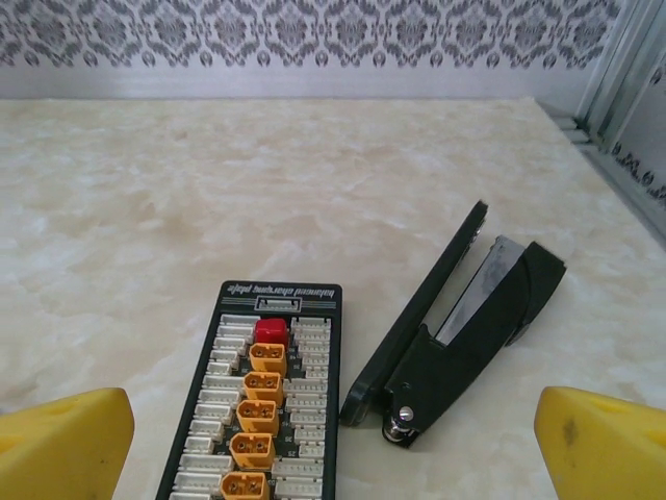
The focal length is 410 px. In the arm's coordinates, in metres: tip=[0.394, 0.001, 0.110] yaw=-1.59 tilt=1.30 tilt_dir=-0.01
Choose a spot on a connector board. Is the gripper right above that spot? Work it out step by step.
Connector board: pixel (255, 406)
Spot straight below the gripper: below the picture
Error right in the picture: about -0.034 m
Error up in the picture: about 0.038 m
Picture right, in the arm's axes = (cos(yaw), sin(yaw)) = (cos(-1.59), sin(-1.59)) = (-0.019, -1.000)
Picture up, in the arm's axes = (-sin(yaw), cos(yaw)) = (1.000, -0.019)
Move = error right * picture right + error up * picture up = -0.034 * (-0.019, -1.000) + 0.038 * (1.000, -0.019) = (0.039, 0.033) m
New position = tip + move = (0.394, 0.001) + (0.039, 0.033) = (0.433, 0.034) m
Length of the move = sqrt(0.039^2 + 0.033^2) = 0.051 m
Lined up (within 0.02 m)? 0.051 >= 0.02, so no
